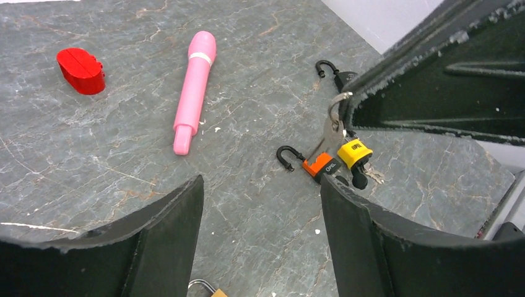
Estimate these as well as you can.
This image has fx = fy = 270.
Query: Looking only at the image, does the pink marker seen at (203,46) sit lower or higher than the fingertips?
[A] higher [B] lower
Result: A
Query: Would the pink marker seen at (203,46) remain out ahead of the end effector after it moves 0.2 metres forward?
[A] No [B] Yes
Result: B
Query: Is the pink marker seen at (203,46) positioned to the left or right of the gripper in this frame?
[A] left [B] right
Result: A
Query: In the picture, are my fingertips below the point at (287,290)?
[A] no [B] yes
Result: A
